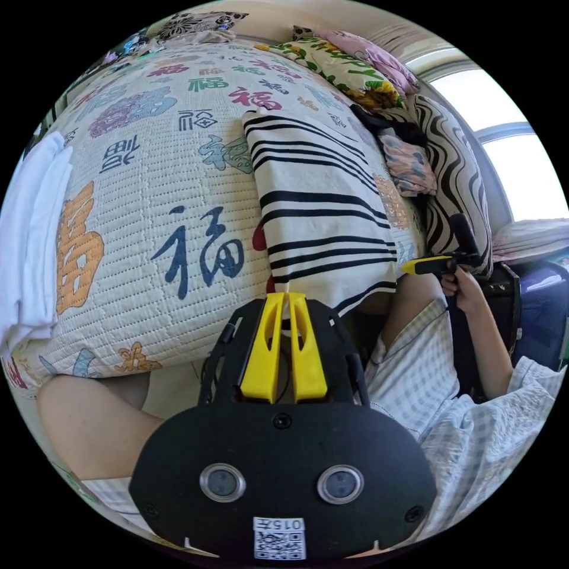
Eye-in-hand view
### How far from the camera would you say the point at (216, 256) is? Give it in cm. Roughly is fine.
approx. 16 centimetres

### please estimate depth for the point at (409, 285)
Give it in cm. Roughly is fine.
approx. 36 centimetres

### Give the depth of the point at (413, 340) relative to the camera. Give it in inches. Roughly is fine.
approx. 10 inches

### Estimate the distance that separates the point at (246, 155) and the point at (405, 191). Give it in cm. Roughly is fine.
approx. 51 centimetres

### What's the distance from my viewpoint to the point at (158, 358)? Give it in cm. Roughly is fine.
approx. 14 centimetres

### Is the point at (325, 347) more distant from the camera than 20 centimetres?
no

